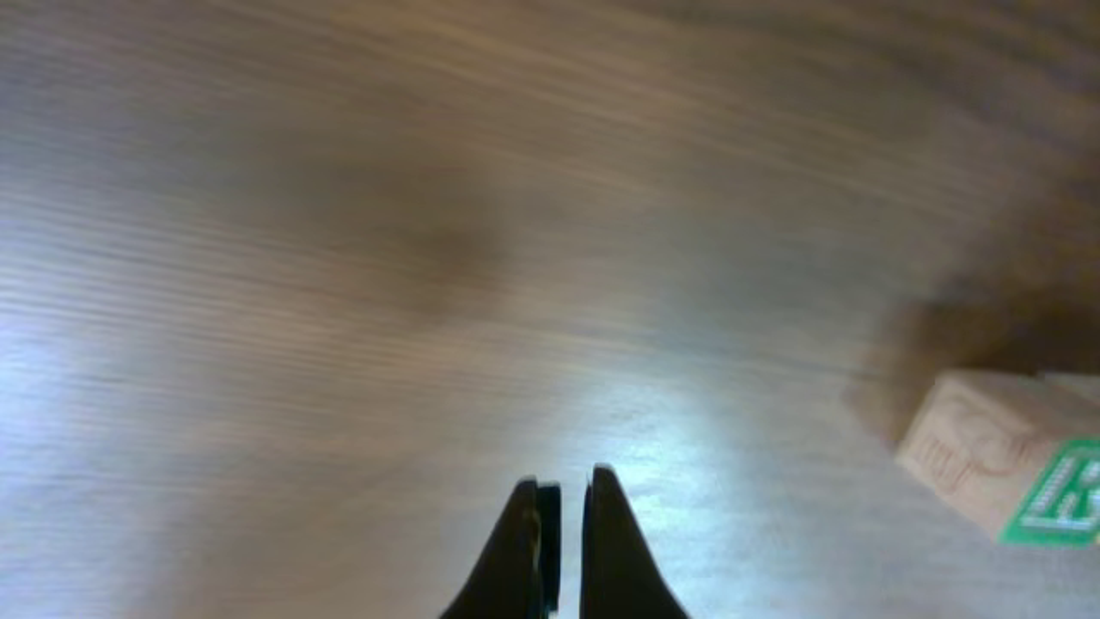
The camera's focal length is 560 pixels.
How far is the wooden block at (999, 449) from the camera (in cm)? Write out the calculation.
True size ≈ 4.1 cm
Edge pixels: (997, 538), (1002, 373)
Apparent size = √((1002 − 997)² + (538 − 373)²) = 165 px
Depth = focal length × true size / apparent size = 560 × 4.1 / 165 = 13.9 cm
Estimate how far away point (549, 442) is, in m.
0.135
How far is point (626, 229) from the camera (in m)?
0.116
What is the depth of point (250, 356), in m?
0.113
